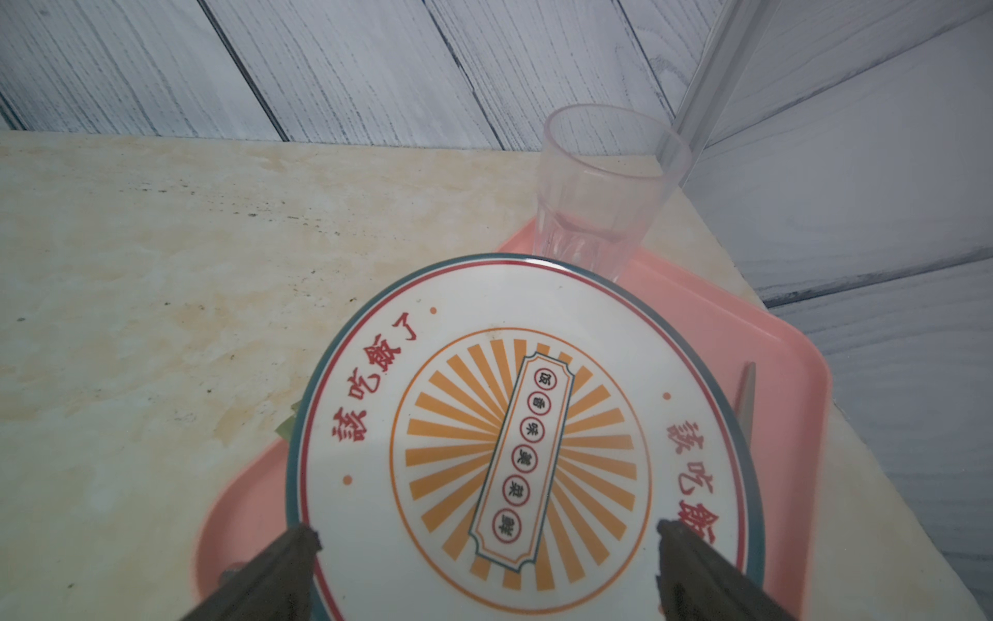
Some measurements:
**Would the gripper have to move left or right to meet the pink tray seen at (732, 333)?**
Right

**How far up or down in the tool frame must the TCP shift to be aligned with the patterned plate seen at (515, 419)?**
Down: 0.028 m

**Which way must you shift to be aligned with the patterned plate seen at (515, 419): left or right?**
Right

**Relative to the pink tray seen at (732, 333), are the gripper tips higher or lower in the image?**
Lower

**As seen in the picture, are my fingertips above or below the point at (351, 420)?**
Below

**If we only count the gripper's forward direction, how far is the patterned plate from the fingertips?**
0.074 m

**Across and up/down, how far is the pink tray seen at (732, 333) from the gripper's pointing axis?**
Right: 0.168 m, then down: 0.023 m

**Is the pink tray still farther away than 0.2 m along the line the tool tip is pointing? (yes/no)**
No

